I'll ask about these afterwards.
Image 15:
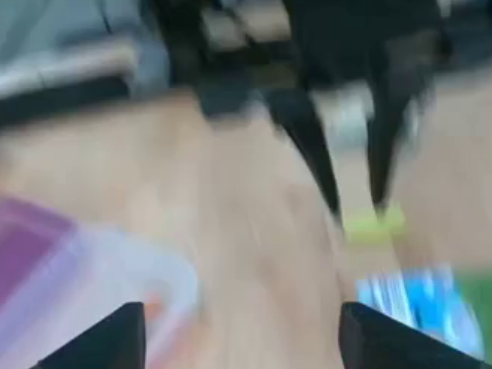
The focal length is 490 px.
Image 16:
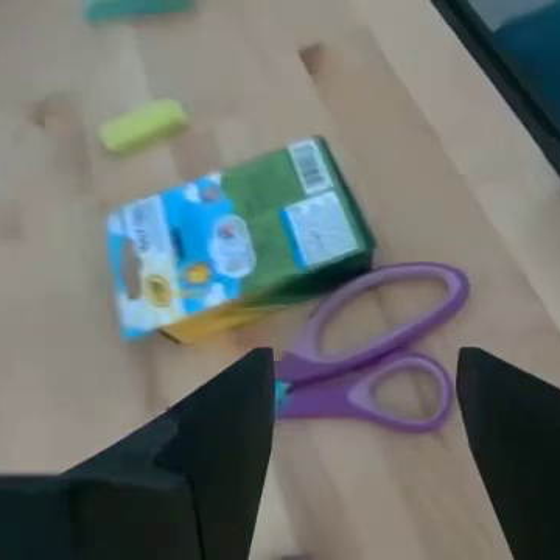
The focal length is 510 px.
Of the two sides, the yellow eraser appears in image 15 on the right.
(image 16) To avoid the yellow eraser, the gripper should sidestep right.
